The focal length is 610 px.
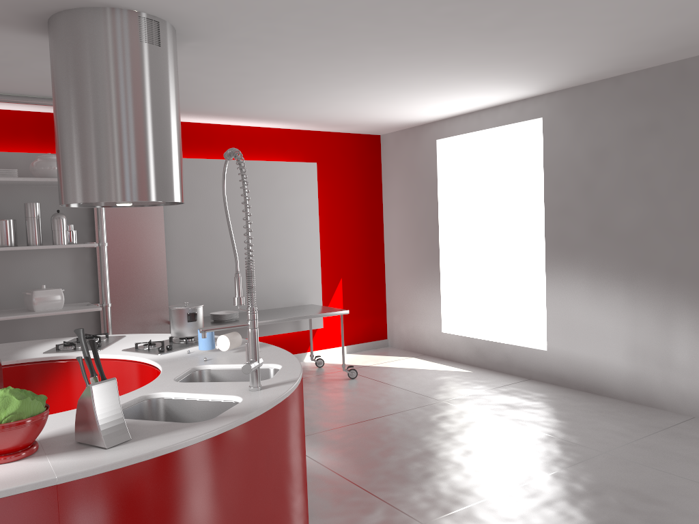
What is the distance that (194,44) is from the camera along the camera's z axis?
11.8 ft

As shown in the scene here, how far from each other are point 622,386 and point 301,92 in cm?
354

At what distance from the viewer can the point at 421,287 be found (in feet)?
22.7

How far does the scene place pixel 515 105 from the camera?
5637mm

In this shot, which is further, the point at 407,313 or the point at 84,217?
the point at 407,313

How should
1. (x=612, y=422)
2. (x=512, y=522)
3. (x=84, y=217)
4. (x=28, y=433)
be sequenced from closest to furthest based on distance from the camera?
(x=28, y=433) < (x=512, y=522) < (x=612, y=422) < (x=84, y=217)

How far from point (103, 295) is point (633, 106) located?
4.52 meters

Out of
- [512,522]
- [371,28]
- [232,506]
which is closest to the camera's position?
[232,506]

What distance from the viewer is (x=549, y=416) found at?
4.58 meters

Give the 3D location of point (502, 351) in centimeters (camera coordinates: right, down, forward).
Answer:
(150, 88, 595)

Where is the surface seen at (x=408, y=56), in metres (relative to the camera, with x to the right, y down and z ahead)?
(0.39, -1.36, 4.03)

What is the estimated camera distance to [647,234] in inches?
183

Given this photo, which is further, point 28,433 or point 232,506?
point 232,506

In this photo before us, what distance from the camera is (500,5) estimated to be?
10.3 feet

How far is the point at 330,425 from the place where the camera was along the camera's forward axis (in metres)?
4.56

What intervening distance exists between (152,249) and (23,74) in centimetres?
188

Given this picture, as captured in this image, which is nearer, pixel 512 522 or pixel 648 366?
pixel 512 522

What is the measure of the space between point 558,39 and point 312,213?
11.0ft

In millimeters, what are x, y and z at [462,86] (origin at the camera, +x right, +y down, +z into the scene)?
(926, -1436, 4964)

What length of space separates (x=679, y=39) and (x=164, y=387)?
12.2 ft

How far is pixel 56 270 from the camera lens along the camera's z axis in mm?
5147

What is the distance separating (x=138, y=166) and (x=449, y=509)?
7.79ft

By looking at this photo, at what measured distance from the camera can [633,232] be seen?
475 cm
